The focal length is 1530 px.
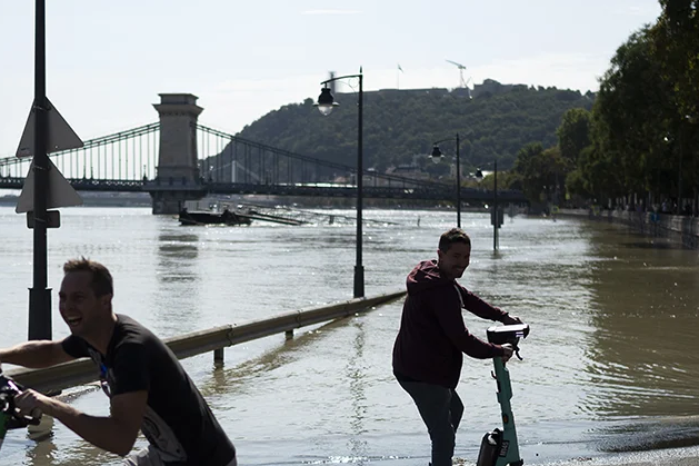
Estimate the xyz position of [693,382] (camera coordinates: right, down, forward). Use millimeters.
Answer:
(3913, 1704, 17673)

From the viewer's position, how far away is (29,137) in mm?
15287

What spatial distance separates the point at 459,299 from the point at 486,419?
6218 millimetres

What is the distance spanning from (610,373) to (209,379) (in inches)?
192

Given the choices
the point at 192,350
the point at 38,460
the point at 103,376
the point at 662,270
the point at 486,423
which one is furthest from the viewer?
the point at 662,270

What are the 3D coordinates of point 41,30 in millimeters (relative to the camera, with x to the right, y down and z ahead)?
(-3242, -2128, 16165)

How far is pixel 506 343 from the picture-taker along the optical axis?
841 cm

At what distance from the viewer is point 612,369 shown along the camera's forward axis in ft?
62.9

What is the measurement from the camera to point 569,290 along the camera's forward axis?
39044mm

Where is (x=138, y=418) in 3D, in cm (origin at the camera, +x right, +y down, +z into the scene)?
(-68, 60, 492)

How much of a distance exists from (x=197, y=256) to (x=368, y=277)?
83.6 ft

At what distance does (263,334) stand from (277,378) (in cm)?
321

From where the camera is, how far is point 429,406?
8.05m

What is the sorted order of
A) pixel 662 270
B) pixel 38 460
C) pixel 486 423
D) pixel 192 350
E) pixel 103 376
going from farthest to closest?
pixel 662 270 → pixel 192 350 → pixel 486 423 → pixel 38 460 → pixel 103 376

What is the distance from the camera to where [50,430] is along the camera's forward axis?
1330cm

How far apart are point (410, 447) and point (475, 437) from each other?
0.87 meters

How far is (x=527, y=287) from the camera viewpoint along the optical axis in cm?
4128

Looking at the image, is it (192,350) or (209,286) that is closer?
(192,350)

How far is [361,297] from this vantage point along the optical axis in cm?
3172

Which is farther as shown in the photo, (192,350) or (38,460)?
(192,350)

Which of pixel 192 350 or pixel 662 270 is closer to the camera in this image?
pixel 192 350

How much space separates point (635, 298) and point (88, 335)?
1224 inches

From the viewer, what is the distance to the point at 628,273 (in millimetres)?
47930
